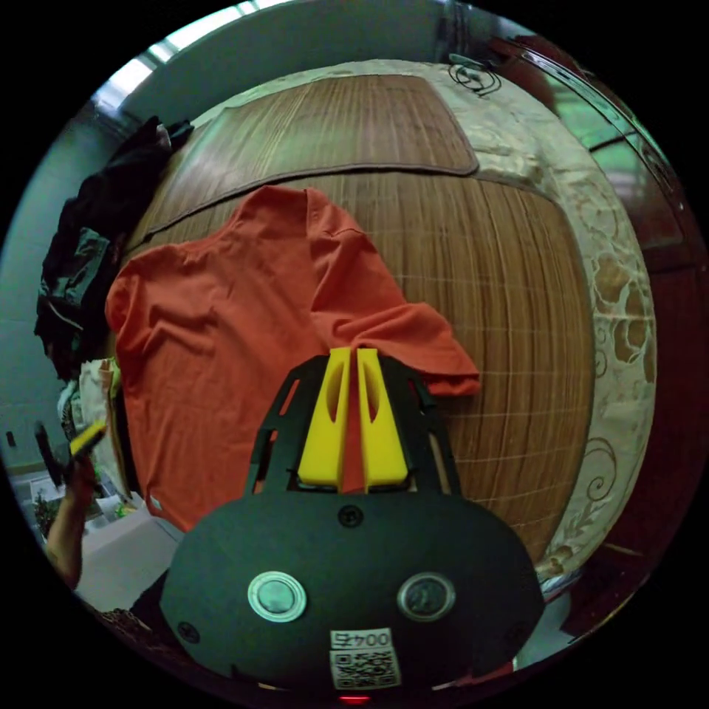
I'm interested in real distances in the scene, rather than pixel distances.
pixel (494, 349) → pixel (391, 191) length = 0.23 m.
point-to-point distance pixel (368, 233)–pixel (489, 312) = 0.17 m.
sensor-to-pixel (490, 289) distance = 0.20 m.
